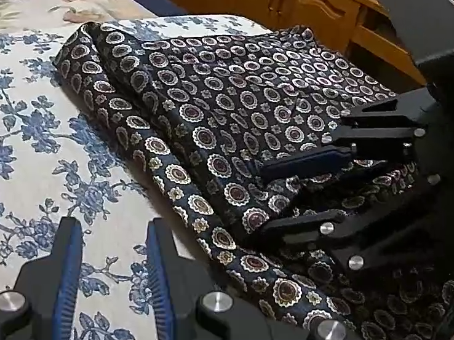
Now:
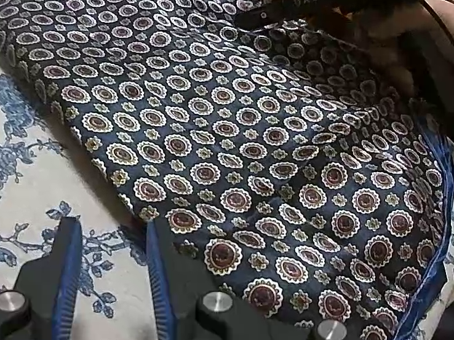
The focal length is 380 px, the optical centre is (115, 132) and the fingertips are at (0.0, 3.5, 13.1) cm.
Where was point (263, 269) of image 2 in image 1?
[317, 304]
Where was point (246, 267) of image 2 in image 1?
[303, 302]
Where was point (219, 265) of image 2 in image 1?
[284, 299]
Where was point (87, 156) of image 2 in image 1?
[169, 203]
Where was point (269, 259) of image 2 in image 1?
[321, 297]
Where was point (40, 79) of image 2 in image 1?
[123, 127]
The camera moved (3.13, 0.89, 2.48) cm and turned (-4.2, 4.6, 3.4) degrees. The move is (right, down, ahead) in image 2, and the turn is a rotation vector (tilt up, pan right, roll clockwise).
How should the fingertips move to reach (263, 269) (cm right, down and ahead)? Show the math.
Match in image 1: (317, 304)
Lens distortion: too large to triangulate
Depth ≈ 15.3 cm
Right of the camera ≈ 6.6 cm
Down from the camera ≈ 6.1 cm
Offset = (right, down, depth) − fingertips = (6.6, 6.1, 15.3) − (0.0, 3.5, 13.1) = (6.6, 2.6, 2.2) cm
Between the fingers? no
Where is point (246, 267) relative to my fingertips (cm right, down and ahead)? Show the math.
Match in image 1: (303, 302)
Lens distortion: too large to triangulate
Depth ≈ 15.4 cm
Right of the camera ≈ 5.8 cm
Down from the camera ≈ 6.0 cm
Offset = (right, down, depth) − fingertips = (5.8, 6.0, 15.4) − (0.0, 3.5, 13.1) = (5.8, 2.5, 2.3) cm
Between the fingers? no
